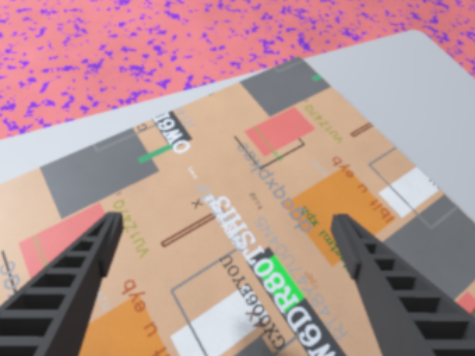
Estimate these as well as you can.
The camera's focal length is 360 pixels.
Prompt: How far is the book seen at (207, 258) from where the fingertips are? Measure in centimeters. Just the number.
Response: 4.6

